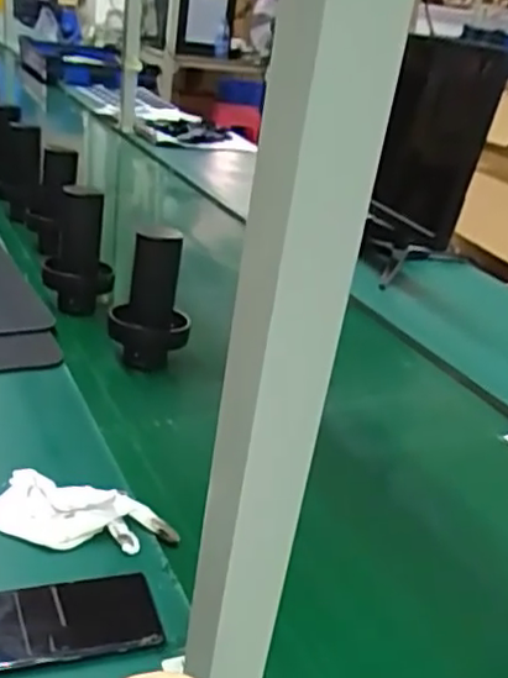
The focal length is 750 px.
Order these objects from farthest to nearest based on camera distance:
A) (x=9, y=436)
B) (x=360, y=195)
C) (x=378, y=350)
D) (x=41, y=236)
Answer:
(x=41, y=236) > (x=378, y=350) > (x=9, y=436) > (x=360, y=195)

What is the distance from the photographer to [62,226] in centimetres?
115.5

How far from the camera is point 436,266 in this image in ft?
4.70

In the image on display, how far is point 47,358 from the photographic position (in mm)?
864

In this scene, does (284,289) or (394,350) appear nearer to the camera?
(284,289)

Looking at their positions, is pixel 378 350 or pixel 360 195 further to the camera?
pixel 378 350

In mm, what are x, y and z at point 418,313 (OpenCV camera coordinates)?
(261, -37, 1234)

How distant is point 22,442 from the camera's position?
28.19 inches

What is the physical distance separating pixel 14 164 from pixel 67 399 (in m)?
0.67

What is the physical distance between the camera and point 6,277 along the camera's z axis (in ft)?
3.39

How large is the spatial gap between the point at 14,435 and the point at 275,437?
428 millimetres

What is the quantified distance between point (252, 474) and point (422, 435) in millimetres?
504

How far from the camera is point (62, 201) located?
1.13 m

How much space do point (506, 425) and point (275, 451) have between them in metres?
0.58

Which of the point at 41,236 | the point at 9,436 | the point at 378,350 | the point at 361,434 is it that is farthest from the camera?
the point at 41,236

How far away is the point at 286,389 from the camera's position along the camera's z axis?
0.37 metres

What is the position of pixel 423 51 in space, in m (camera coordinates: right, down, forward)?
(0.448, -0.758, 2.160)

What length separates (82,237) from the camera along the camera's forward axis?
1141 millimetres

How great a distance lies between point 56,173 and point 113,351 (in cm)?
33.3

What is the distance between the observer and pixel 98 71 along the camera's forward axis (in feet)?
7.64

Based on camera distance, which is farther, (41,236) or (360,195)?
(41,236)

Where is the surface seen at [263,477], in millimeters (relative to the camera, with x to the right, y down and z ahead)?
(5, 73, 389)

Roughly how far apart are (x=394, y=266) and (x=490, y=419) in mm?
513
